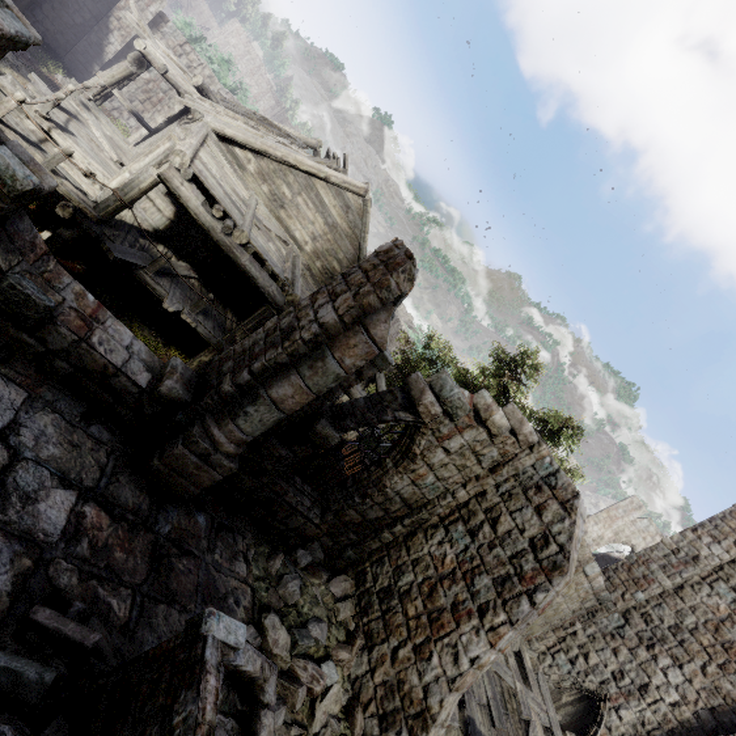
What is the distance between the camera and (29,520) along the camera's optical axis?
4.59 metres

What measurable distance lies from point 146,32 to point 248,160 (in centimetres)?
668

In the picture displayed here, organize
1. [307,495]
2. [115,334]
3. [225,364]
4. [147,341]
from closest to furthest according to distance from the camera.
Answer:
[115,334] < [225,364] < [307,495] < [147,341]

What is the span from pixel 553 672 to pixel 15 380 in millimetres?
17842

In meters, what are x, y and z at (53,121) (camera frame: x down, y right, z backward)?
(-6.38, -8.19, -10.80)

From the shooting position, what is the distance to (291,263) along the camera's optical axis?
13.3 m

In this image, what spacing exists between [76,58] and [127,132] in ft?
12.8

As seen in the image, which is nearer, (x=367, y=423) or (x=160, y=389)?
(x=160, y=389)

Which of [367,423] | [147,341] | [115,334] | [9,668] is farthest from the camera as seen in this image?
[147,341]

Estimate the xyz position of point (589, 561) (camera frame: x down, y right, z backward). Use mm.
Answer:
(5912, 6735, -12828)

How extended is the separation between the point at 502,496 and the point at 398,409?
10.4 feet

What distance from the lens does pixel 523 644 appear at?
14801mm

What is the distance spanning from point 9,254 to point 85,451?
2.79 meters

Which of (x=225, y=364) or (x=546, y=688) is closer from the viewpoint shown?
(x=225, y=364)

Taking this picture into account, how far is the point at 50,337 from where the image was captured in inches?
227

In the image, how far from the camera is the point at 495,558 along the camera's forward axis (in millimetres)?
8250

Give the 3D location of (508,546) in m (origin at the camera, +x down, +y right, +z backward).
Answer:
(3.56, 2.77, -8.29)

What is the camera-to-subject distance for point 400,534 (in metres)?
9.70

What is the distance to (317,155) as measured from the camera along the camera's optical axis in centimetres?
2138

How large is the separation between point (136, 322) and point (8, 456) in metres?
9.17

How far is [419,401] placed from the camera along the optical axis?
7883mm

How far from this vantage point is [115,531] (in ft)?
18.1

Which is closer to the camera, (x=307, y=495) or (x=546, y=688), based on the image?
(x=307, y=495)
